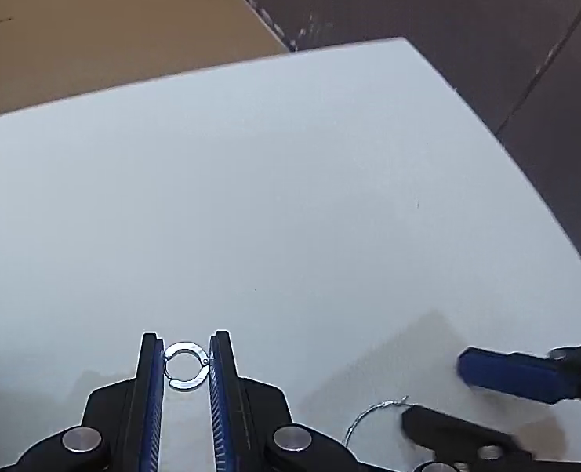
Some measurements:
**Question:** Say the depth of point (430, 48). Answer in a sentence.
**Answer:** Point (430, 48) appears at a camera distance of 0.742 metres.

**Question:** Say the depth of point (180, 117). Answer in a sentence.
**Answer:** Point (180, 117) appears at a camera distance of 0.241 metres.

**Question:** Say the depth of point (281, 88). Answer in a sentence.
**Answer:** Point (281, 88) appears at a camera distance of 0.277 metres.

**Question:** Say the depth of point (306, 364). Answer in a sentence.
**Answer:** Point (306, 364) appears at a camera distance of 0.195 metres.

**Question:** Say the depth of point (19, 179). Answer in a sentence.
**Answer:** Point (19, 179) appears at a camera distance of 0.193 metres.

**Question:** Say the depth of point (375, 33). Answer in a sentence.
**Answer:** Point (375, 33) appears at a camera distance of 0.830 metres.

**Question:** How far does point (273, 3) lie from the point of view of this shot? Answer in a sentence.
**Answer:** The distance from the camera to point (273, 3) is 1.041 metres.

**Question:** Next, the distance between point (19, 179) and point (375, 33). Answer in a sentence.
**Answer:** Point (19, 179) and point (375, 33) sit about 0.780 metres from each other.

